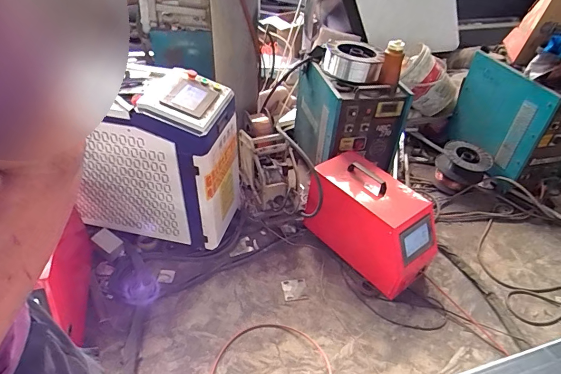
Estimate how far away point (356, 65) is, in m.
1.720
